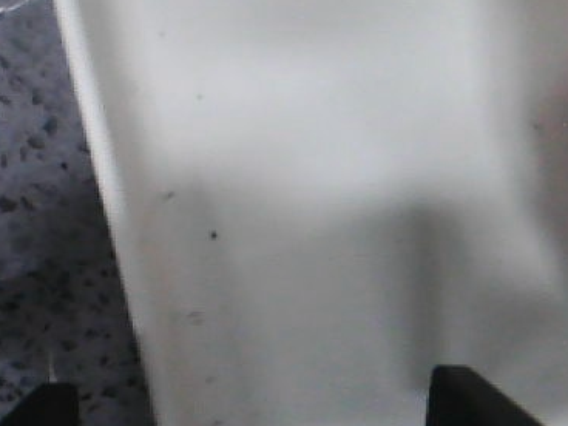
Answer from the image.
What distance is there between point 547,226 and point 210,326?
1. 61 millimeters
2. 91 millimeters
1
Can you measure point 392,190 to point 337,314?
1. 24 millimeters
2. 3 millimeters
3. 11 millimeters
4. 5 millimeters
1
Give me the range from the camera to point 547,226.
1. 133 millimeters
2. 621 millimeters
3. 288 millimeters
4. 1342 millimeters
1
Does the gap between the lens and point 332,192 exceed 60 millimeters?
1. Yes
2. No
1
